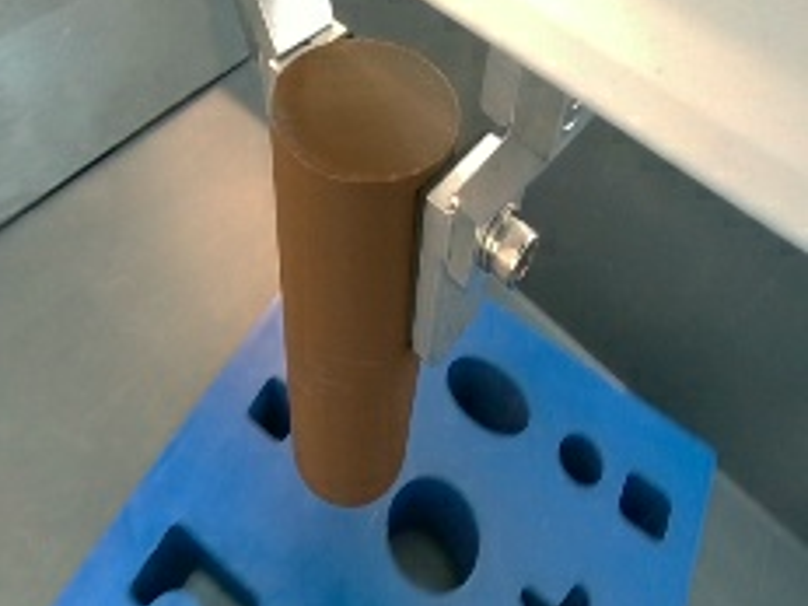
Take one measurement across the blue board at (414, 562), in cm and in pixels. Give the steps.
Actual span ≈ 27.3 cm
Opposite edges: (90, 557), (691, 567)
Span in the image = sqrt((691 - 90)^2 + (567 - 557)^2) = 601 px
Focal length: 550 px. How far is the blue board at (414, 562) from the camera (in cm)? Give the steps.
Depth = focal length * actual span / span in the image = 550 * 27.3 / 601 = 25.0 cm
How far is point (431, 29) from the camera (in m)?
0.366
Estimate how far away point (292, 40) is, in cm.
12.9
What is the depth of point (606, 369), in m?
0.358
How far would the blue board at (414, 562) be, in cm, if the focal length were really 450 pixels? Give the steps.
Depth = focal length * actual span / span in the image = 450 * 27.3 / 601 = 20.4 cm
